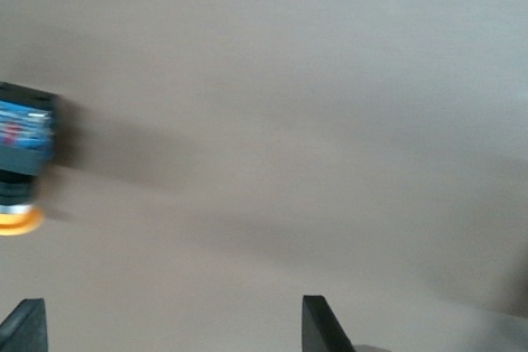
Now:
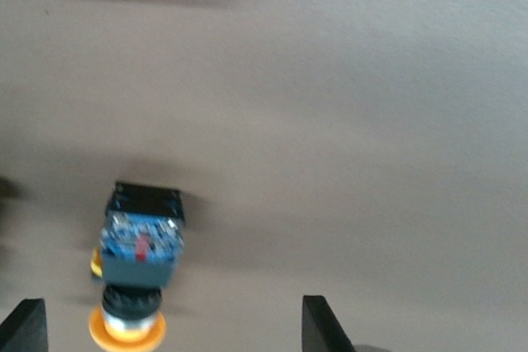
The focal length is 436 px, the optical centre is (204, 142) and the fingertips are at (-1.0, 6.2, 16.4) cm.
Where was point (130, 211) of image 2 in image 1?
[1, 99]
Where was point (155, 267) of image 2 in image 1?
[23, 153]
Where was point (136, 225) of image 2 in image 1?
[4, 111]
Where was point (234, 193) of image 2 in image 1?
[110, 104]
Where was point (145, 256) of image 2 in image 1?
[13, 140]
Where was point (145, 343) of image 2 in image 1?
[16, 227]
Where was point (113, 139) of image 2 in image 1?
out of view
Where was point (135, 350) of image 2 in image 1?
[4, 231]
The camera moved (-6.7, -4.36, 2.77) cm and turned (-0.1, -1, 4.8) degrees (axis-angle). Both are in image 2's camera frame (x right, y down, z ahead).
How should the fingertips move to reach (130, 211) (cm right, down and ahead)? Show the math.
Match in image 1: (1, 99)
Lens distortion: small
With the camera's turn undone = (1, 99) rotated by (0.1, 1, -4.8) degrees = (7, 115)
Parallax in x = 7 − 130 = -123 px
Pixels from centre = 7 − 204 = -197 px
Depth = (focal length × move right − pixels from centre × move ahead) ÷ parallax = (436 × (-6.7) − (-197) × 2.77) ÷ (-123) = (-2921.2 − (-545.69)) ÷ (-123) = -2375.51 ÷ (-123) = 19.3 cm
Right of the camera = (x − centre x) × depth ÷ focal length = (130 − 204) × 19.3 ÷ 436 = -3.3 cm
Down from the camera = (y − centre y) × depth ÷ focal length = (211 − 142) × 19.3 ÷ 436 = 3.1 cm
From the fingertips = (right, down, depth) − fingertips = (-3.3, 3.1, 19.3) − (-1.0, 6.2, 16.4) = (-2.3, -3.1, 2.9) cm
Would closing now pinch that exact spot? no
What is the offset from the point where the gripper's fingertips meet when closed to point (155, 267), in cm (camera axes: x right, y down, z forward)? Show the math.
Match in image 1: (23, 153)
Lens distortion: small
With the camera's turn undone = (23, 153) rotated by (0.1, 1, -4.8) degrees = (33, 167)
Parallax in x = 33 − 155 = -122 px
Pixels from centre = 33 − 204 = -171 px
Depth = (focal length × move right − pixels from centre × move ahead) ÷ parallax = (436 × (-6.7) − (-171) × 2.77) ÷ (-122) = (-2921.2 − (-473.67)) ÷ (-122) = -2447.53 ÷ (-122) = 20.1 cm
Right of the camera = (x − centre x) × depth ÷ focal length = (155 − 204) × 20.1 ÷ 436 = -2.3 cm
Down from the camera = (y − centre y) × depth ÷ focal length = (267 − 142) × 20.1 ÷ 436 = 5.8 cm
From the fingertips = (right, down, depth) − fingertips = (-2.3, 5.8, 20.1) − (-1.0, 6.2, 16.4) = (-1.3, -0.4, 3.7) cm
Would closing now pinch that exact spot? no
